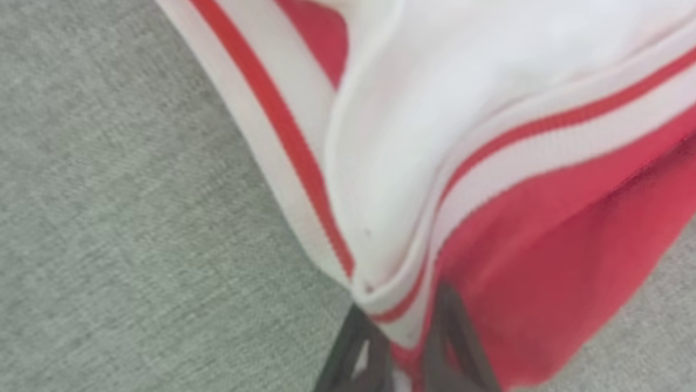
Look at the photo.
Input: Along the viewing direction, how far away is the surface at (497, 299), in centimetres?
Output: 11.9 cm
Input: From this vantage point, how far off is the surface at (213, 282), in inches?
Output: 5.0 in
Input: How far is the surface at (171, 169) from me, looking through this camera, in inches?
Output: 5.0 in
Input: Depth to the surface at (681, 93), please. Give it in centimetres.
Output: 10.9 cm
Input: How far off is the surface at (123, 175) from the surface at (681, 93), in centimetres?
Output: 11.5 cm
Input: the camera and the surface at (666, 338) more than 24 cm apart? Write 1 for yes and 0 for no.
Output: 0
